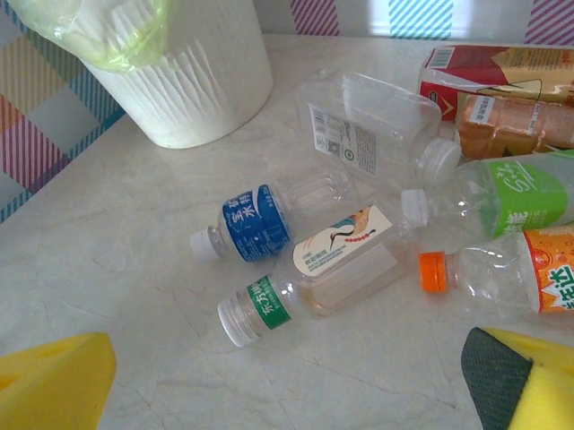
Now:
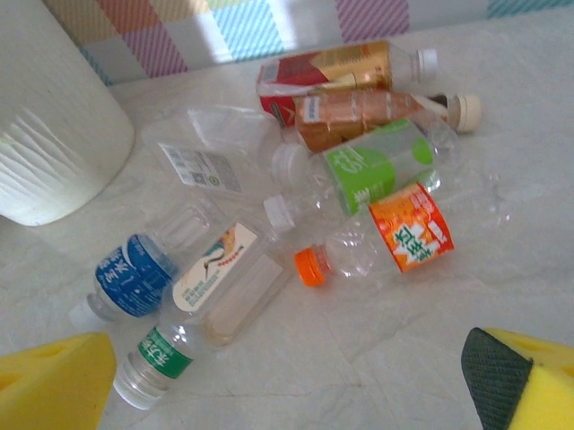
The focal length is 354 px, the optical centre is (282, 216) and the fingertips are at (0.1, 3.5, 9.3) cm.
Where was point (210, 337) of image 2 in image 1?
[310, 303]
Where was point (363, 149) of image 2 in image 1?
[535, 169]
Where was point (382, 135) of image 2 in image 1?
[563, 160]
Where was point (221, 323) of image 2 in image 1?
[324, 295]
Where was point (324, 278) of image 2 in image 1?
[446, 287]
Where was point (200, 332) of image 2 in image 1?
[305, 297]
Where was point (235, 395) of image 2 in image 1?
[320, 366]
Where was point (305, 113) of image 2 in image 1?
[473, 112]
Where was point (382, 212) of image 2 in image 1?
[542, 244]
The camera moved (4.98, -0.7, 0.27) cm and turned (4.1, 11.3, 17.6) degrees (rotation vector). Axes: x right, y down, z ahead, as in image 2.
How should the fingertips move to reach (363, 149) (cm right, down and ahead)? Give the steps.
In image 1: (535, 169)
Lens distortion: small
With the camera's turn undone = (535, 169) rotated by (-4.1, -11.3, -17.6) degrees = (422, 142)
Shift in x = 422 - 363 = 59 px
Pixels from centre = 422 - 282 = 140 px
Depth = (focal length × move right - pixels from centre × move ahead) / shift = (354 × 4.98 - 140 × 0.27) / 59 = (1762.92 - 37.8) / 59 = 1725.12 / 59 = 29.2 cm
Right of the camera = (x - centre x) × depth / focal length = (363 - 282) × 29.2 / 354 = 6.7 cm
Down from the camera = (y - centre y) × depth / focal length = (149 - 216) × 29.2 / 354 = -5.5 cm
From the fingertips = (right, down, depth) - fingertips = (6.7, -5.5, 29.2) - (0.1, 3.5, 9.3) = (6.6, -9.0, 19.9) cm
Is that point where the fingertips would close? no
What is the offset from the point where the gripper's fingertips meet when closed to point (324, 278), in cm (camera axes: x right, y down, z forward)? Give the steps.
In image 1: (446, 287)
Lens distortion: small
With the camera's turn undone = (446, 287) rotated by (-4.1, -11.3, -17.6) degrees = (386, 267)
Shift in x = 386 - 324 = 62 px
Pixels from centre = 386 - 282 = 104 px
Depth = (focal length × move right - pixels from centre × move ahead) / shift = (354 × 4.98 - 104 × 0.27) / 62 = (1762.92 - 28.08) / 62 = 1734.84 / 62 = 28.0 cm
Right of the camera = (x - centre x) × depth / focal length = (324 - 282) × 28.0 / 354 = 3.3 cm
Down from the camera = (y - centre y) × depth / focal length = (278 - 216) × 28.0 / 354 = 4.9 cm
From the fingertips = (right, down, depth) - fingertips = (3.3, 4.9, 28.0) - (0.1, 3.5, 9.3) = (3.2, 1.4, 18.7) cm
Is that point where the fingertips would close? no
